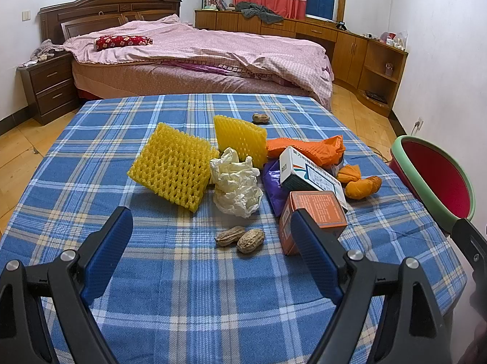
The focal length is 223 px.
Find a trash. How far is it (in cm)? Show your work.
Position in the image: (240, 177)
Edge pixels: (214, 185), (257, 180)
Span in the image = √((257 - 214)² + (185 - 180)²) = 43 px
Physical span ≈ 4.3 cm
Depth = focal length · physical span / span in the image = 223 · 4.3 / 43 = 22.3 cm
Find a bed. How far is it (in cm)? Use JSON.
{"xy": [201, 62], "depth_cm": 106.8}
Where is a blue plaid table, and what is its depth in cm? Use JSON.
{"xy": [178, 289], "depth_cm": 15.3}
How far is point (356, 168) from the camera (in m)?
0.270
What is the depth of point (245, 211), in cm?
19.7
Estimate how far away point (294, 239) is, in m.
0.101
